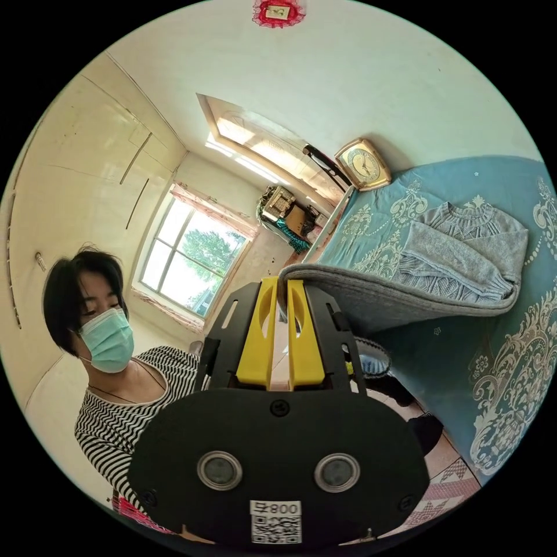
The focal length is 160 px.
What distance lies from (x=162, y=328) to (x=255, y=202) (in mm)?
3956

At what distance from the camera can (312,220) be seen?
2572 mm

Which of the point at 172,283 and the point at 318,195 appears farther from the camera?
the point at 172,283

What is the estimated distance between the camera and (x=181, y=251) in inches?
133.65

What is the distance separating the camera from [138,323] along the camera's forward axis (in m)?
3.316

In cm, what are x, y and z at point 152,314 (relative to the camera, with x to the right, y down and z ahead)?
(-338.8, 84.2, 348.2)

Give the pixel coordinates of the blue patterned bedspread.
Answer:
[510, 360]

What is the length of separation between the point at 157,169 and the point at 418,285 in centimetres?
396.3

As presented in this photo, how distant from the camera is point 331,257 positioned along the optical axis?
1113 mm

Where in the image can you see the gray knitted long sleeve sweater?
(458, 261)

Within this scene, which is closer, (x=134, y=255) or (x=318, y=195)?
(x=318, y=195)

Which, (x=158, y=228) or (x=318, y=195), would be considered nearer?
(x=318, y=195)

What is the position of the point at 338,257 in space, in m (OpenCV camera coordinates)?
(0.391, -0.171, 1.035)

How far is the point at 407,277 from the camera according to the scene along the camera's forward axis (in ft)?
1.621

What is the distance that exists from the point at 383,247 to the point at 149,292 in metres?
4.929

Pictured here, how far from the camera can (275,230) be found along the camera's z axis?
2.770 metres

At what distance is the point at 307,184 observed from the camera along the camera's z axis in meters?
2.046

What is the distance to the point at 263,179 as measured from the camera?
2.505 m

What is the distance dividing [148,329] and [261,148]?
475.6 cm
